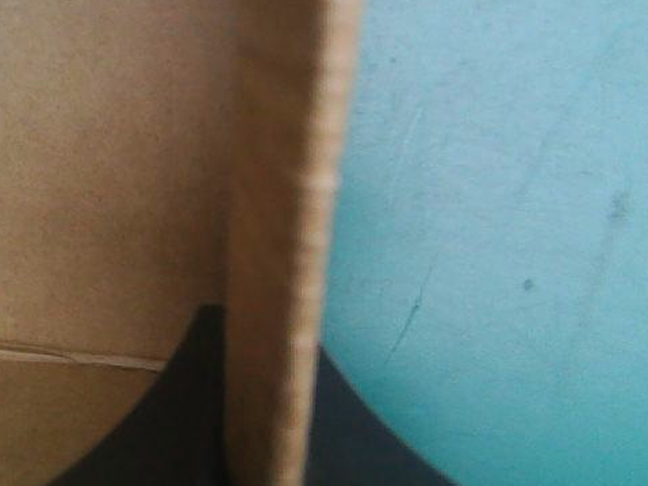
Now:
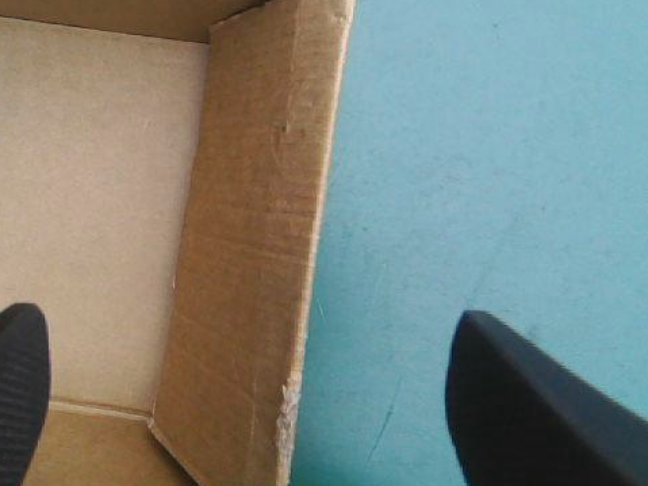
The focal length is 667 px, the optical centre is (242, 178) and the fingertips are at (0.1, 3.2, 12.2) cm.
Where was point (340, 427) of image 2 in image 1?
[349, 324]
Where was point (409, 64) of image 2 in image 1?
out of view
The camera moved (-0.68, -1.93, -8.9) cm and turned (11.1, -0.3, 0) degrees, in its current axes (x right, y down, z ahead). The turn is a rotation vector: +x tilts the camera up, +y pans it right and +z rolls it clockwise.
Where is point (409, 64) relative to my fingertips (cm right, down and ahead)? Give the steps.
In image 1: out of view, so can't triangulate
Estimated depth ≈ 31.5 cm
Right of the camera = (x - centre x) × depth / focal length = (409 - 242) × 31.5 / 667 = 7.9 cm
Down from the camera = (y - centre y) × depth / focal length = (64 - 178) × 31.5 / 667 = -5.4 cm
Offset = (right, down, depth) - fingertips = (7.9, -5.4, 31.5) - (0.1, 3.2, 12.2) = (7.8, -8.6, 19.3) cm
Would closing now pinch that exact spot? no
